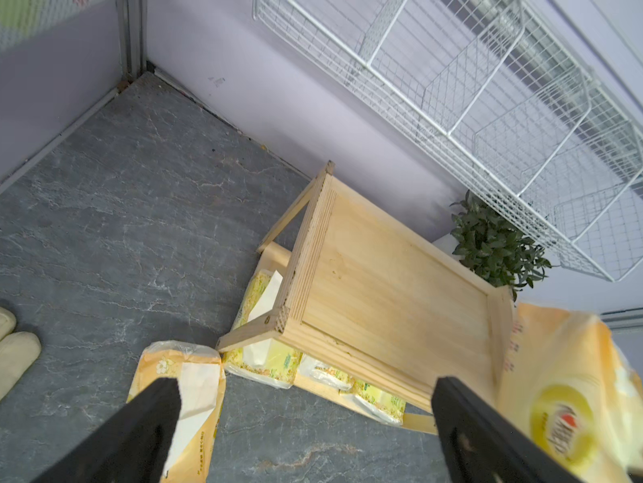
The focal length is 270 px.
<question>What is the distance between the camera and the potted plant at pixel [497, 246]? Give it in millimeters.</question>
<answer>484</answer>
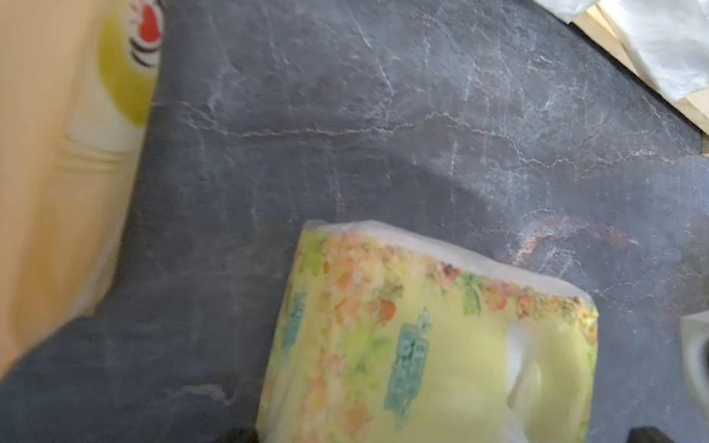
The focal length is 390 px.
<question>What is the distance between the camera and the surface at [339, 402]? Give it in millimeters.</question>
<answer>76</answer>
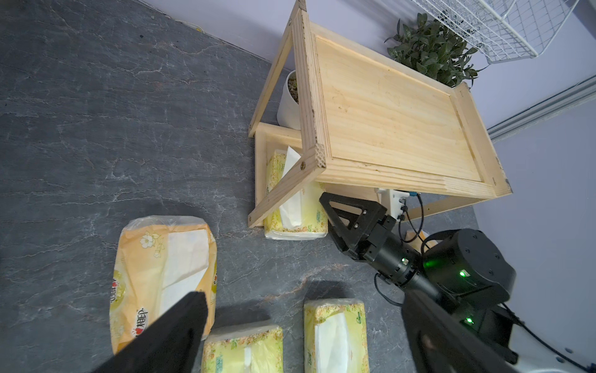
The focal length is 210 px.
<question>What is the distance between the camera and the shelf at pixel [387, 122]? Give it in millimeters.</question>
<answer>242</answer>
